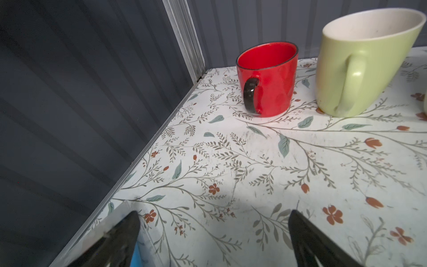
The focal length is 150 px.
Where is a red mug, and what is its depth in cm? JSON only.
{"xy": [268, 78], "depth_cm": 20.4}
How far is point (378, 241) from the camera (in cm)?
12.6
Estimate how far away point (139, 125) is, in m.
0.359
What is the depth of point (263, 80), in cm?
20.6
